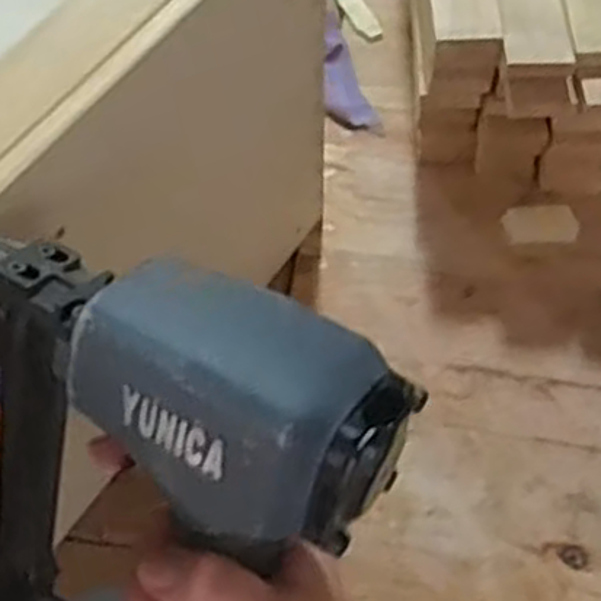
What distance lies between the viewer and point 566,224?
26.72 inches

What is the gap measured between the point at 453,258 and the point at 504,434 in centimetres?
13.3

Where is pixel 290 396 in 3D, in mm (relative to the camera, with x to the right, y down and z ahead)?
(-3, 28, 294)

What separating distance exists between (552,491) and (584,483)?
0.020 m

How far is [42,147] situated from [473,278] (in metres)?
0.365

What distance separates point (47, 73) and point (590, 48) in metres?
0.334

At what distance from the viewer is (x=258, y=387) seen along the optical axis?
0.295m

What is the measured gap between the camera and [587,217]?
27.02 inches

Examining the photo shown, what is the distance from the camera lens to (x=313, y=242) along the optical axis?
68.9cm

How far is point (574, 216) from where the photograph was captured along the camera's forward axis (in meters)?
0.680

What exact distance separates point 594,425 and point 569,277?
10.8cm

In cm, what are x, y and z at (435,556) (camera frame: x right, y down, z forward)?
(7.7, 14.5, 56.8)

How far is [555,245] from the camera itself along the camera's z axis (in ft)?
2.224

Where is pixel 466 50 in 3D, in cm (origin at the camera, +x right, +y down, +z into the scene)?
(10.1, -15.3, 59.5)

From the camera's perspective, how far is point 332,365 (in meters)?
0.306

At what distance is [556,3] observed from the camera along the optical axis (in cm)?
59.7

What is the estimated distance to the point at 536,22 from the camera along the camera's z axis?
589mm
